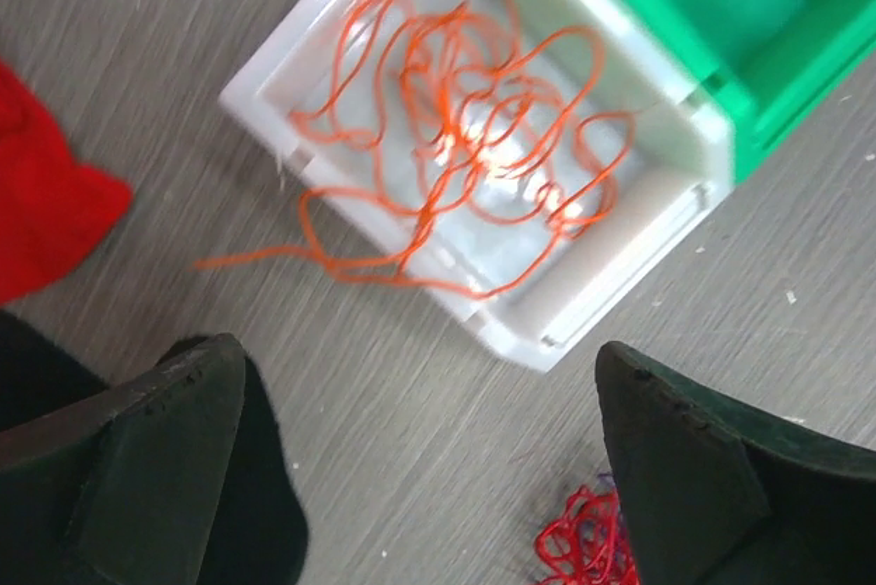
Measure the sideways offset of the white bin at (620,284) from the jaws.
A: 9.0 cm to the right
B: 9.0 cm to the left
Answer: A
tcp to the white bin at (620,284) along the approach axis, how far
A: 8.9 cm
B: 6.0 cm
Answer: A
